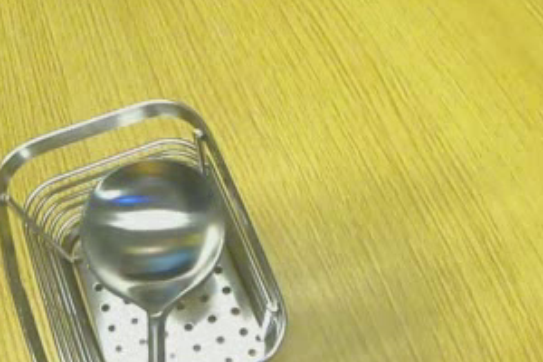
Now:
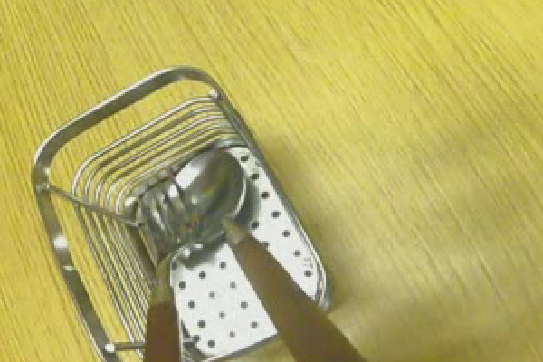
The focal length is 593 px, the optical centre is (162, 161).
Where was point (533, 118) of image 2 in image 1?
[472, 209]
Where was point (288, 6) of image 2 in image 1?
[257, 70]
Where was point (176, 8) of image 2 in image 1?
[145, 54]
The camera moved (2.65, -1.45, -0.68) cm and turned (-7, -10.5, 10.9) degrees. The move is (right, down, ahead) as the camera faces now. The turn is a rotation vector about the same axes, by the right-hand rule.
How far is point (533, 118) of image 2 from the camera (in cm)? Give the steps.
Same point in image 1: (472, 209)
Lens distortion: too large to triangulate
Depth by eye: about 25.2 cm
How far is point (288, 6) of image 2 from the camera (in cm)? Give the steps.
Same point in image 1: (257, 70)
Lens distortion: too large to triangulate
Depth by eye: about 31.5 cm
